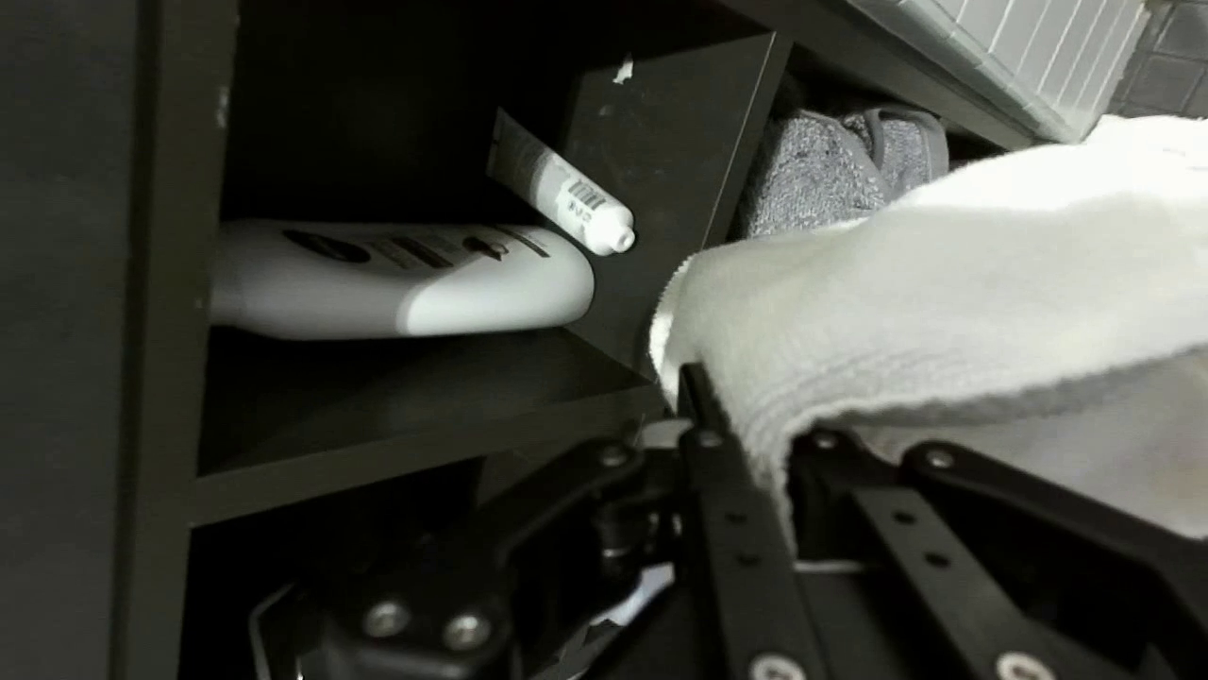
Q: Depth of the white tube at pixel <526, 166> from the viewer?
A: About 409mm from the camera.
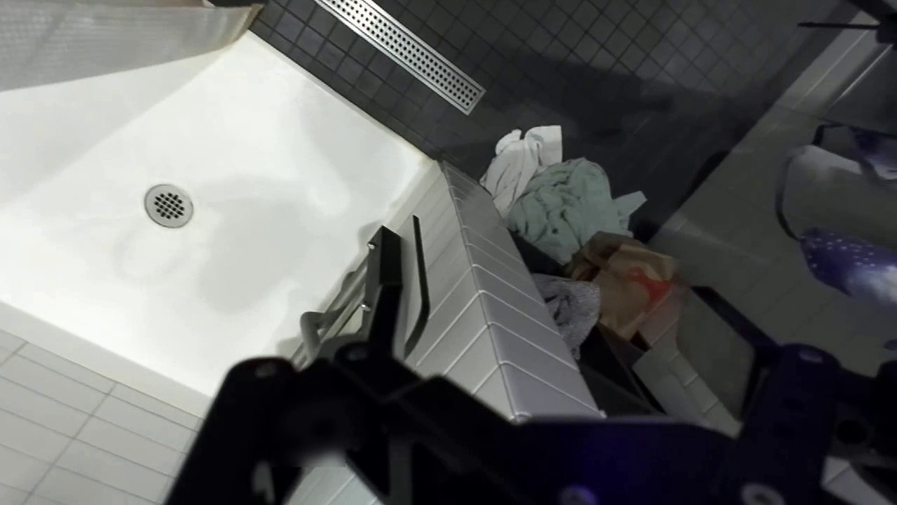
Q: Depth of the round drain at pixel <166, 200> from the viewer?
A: About 1318mm from the camera.
